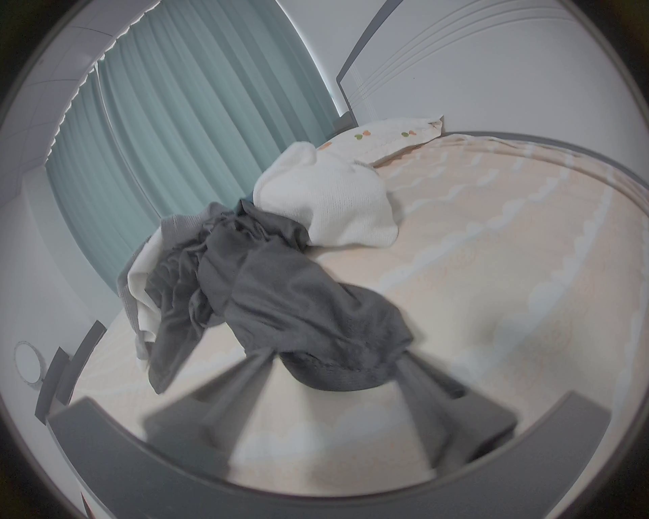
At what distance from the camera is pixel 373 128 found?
411mm

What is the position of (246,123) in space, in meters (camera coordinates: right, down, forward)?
(-0.561, -0.990, 1.008)

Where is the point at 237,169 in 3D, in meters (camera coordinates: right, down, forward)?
(-0.659, -0.692, 1.169)

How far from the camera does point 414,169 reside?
0.961ft

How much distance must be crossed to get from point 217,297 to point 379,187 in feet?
0.66

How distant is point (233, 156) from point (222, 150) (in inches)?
3.97

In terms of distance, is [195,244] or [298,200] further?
[195,244]

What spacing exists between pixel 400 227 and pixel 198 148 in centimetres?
156.2

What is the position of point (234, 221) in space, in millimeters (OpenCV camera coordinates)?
(-113, -49, 205)

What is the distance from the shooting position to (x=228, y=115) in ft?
3.11

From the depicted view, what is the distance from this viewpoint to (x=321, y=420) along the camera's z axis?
0.07 m

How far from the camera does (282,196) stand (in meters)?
0.18

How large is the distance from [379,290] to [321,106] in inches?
58.67

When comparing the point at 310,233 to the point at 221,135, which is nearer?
the point at 310,233

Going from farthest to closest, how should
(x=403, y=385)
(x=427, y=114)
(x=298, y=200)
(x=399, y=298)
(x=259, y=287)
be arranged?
(x=427, y=114)
(x=298, y=200)
(x=259, y=287)
(x=399, y=298)
(x=403, y=385)

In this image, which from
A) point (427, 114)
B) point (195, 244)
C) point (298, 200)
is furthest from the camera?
point (427, 114)

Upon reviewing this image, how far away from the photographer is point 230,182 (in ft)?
3.98

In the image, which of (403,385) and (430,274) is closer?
(403,385)

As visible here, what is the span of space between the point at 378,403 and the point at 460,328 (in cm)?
5.8

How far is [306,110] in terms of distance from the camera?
105.3 cm

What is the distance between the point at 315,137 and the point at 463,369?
4.917 ft

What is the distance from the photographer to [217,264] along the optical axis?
16.6 centimetres

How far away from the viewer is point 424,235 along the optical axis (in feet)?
0.49
